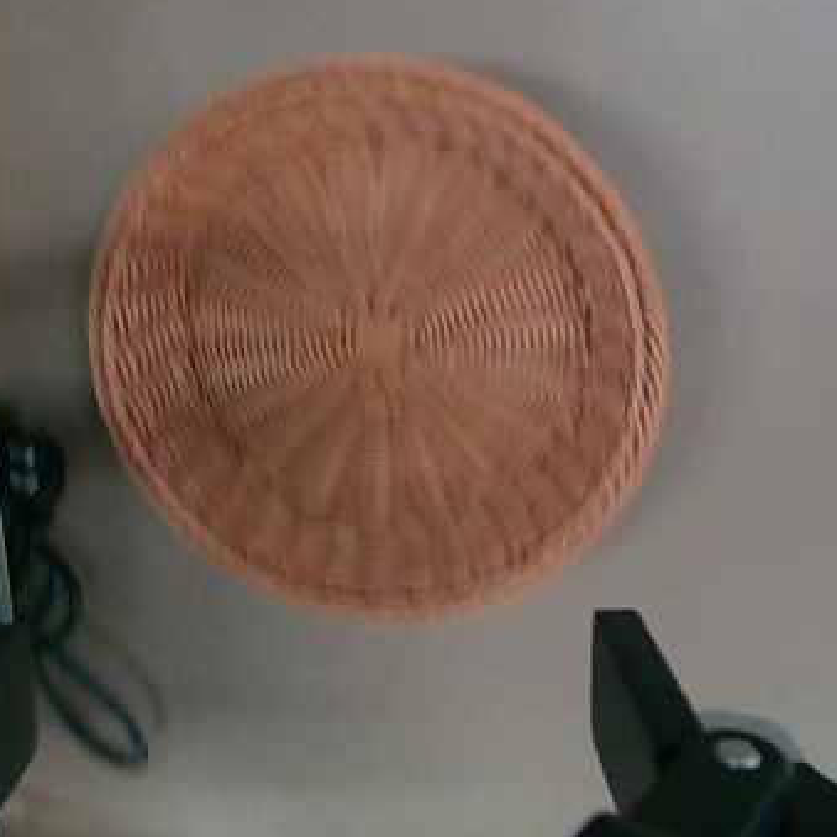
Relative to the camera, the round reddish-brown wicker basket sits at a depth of 20 inches.
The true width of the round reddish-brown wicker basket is 11 inches.
